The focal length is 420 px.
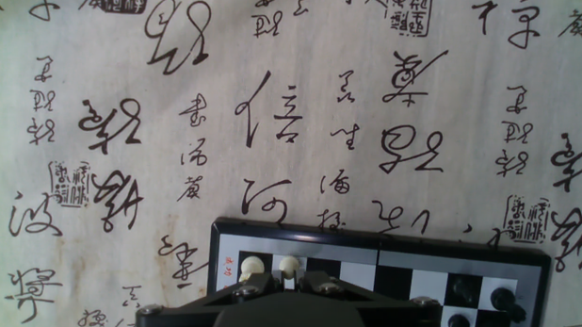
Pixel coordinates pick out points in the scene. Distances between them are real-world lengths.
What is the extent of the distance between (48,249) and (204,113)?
5.72 inches

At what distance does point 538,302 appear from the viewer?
0.900ft

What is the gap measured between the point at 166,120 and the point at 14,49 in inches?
4.20

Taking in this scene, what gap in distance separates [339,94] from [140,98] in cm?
12.9

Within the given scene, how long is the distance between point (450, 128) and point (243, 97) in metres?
0.136

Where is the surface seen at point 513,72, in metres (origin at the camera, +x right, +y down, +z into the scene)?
(0.140, -0.057, 0.267)

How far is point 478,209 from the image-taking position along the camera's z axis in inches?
11.05

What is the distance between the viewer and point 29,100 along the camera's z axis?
28.2cm

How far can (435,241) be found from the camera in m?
0.279

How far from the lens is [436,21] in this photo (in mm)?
265

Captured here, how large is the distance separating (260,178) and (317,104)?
0.062 meters

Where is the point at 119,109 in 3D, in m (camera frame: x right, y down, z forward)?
(-0.113, -0.035, 0.281)

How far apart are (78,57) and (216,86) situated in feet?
0.295

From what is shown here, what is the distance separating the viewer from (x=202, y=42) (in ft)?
0.890

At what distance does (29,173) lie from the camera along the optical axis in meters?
0.291

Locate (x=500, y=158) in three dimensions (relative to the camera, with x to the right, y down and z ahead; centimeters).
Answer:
(13.5, -0.3, 27.4)

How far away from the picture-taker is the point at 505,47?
0.265 m

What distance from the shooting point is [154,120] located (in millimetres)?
282
